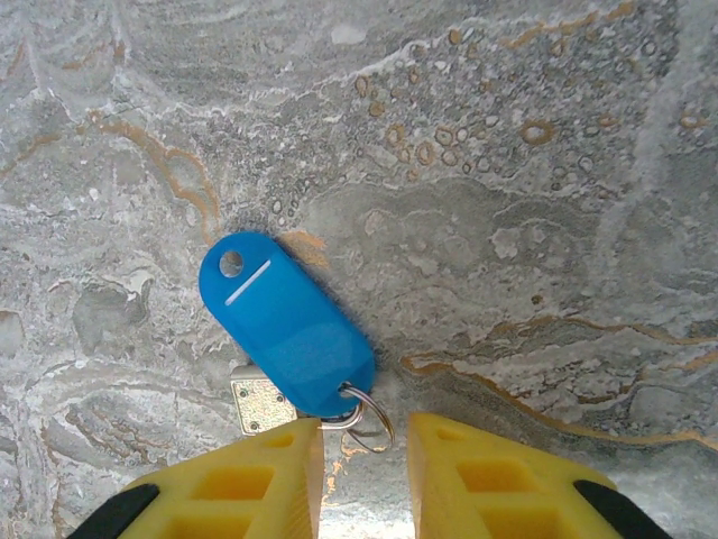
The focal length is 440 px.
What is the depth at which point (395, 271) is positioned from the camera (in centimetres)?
9.4

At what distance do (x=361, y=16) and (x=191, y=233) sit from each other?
6.4 centimetres

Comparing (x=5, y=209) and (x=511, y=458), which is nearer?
(x=511, y=458)

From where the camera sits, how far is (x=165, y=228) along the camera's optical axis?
113mm

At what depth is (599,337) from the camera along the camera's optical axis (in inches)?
3.25

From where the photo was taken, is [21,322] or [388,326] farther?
[21,322]

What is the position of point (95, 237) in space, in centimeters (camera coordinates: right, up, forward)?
(-7.4, 0.9, 12.2)

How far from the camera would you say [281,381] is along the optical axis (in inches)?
3.89

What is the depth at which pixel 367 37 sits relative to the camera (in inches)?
3.41

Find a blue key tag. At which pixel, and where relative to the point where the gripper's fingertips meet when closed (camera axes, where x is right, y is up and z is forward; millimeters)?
(286, 326), offset (-18, 23, 5)

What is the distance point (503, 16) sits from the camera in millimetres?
78

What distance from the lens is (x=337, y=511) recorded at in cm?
11.1

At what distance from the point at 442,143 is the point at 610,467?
0.238 feet

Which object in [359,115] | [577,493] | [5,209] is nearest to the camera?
[577,493]

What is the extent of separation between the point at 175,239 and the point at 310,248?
3.8 centimetres

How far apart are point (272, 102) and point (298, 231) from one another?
0.095 ft

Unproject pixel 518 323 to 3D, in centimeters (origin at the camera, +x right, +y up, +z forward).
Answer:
(3.2, -1.1, 8.7)

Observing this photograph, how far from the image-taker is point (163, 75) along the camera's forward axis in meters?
0.10
